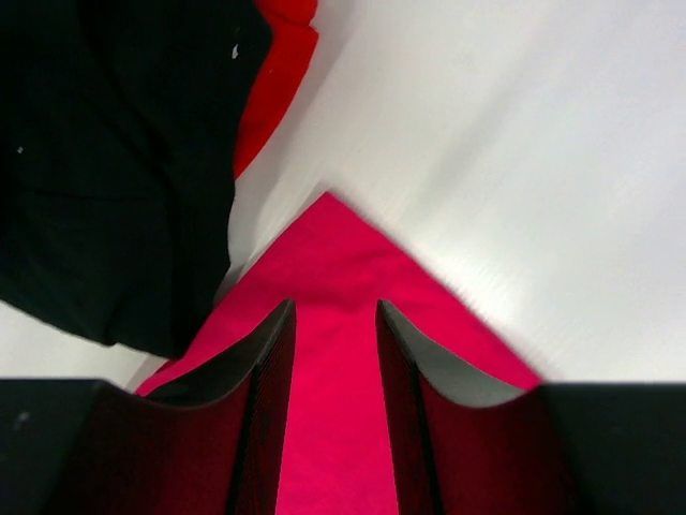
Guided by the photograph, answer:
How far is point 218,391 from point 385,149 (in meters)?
0.194

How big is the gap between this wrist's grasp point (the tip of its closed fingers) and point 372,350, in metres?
0.130

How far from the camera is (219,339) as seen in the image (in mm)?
260

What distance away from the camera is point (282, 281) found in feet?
0.840

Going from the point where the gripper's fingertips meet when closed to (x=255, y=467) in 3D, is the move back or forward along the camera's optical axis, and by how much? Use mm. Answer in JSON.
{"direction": "back", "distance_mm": 71}

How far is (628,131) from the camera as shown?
0.237m

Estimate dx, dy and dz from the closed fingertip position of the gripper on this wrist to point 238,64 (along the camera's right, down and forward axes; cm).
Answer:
(-3.9, -9.6, 1.9)

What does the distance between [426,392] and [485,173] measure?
19.7cm

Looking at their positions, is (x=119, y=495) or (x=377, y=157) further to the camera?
(x=377, y=157)

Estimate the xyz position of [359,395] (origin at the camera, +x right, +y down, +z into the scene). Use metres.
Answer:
(0.010, 0.090, 0.280)

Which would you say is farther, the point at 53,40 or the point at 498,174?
the point at 498,174

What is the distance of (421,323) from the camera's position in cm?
26.6

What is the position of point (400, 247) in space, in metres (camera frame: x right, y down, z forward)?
(0.034, -0.008, 0.256)

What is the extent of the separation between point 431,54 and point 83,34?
0.542 feet

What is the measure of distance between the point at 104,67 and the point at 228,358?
0.399ft

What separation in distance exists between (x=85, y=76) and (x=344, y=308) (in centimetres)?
17.5

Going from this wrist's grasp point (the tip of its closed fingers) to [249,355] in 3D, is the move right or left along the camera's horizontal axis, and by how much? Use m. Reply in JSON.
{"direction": "left", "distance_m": 0.018}

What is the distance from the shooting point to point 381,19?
223mm

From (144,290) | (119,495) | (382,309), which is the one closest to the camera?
(119,495)

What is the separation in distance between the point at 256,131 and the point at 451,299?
0.498ft

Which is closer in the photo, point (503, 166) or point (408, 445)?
point (408, 445)

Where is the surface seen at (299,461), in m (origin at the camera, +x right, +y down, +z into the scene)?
(-0.031, 0.143, 0.296)

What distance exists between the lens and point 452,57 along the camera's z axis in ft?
0.747

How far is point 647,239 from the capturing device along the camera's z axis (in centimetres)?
25.3

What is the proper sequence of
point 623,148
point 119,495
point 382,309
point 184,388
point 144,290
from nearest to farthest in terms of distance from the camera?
point 119,495 → point 184,388 → point 382,309 → point 144,290 → point 623,148

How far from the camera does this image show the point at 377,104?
0.770ft

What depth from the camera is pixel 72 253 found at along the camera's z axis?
7.16 inches
